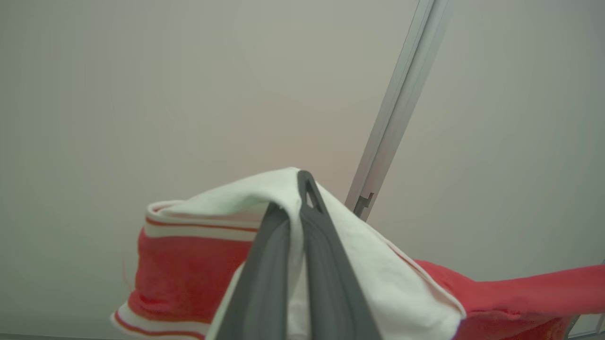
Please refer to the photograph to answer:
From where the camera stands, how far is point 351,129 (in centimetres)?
41.8

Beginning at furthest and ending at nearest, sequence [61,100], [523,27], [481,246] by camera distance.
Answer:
[481,246] → [523,27] → [61,100]

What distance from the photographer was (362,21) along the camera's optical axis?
368 millimetres

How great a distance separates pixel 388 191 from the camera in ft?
1.574

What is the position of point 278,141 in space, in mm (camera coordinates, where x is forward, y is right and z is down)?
(400, -40, -37)

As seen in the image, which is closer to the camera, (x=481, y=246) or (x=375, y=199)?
(x=375, y=199)

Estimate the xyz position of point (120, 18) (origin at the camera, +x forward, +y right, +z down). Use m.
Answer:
(0.305, -0.250, -0.201)

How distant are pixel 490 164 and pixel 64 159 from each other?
80.8 centimetres

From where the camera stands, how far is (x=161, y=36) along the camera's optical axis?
32.1 cm

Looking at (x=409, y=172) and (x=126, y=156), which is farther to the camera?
(x=409, y=172)

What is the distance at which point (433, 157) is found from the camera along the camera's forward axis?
471mm

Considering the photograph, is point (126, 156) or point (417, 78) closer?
point (126, 156)

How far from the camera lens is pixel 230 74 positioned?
0.354m

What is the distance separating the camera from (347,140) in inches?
16.67

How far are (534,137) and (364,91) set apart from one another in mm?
432

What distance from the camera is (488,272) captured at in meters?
0.625

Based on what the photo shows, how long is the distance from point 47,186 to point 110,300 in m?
0.251

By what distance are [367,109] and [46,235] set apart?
60.8 centimetres

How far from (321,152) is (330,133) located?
3.7 cm

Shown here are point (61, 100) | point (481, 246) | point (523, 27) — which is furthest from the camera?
point (481, 246)

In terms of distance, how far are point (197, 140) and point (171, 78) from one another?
0.327 ft

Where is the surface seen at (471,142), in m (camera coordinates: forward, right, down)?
(0.474, 0.355, -0.044)

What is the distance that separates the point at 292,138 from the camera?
1.321ft
